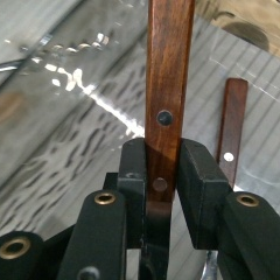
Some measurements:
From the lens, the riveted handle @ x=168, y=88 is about 8.3 cm away.
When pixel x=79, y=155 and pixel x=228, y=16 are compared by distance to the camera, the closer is pixel x=79, y=155.
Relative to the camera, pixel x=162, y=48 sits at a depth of 8.0 cm.
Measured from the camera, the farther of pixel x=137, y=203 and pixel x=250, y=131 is pixel x=250, y=131.
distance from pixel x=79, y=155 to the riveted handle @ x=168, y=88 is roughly 11.7 cm
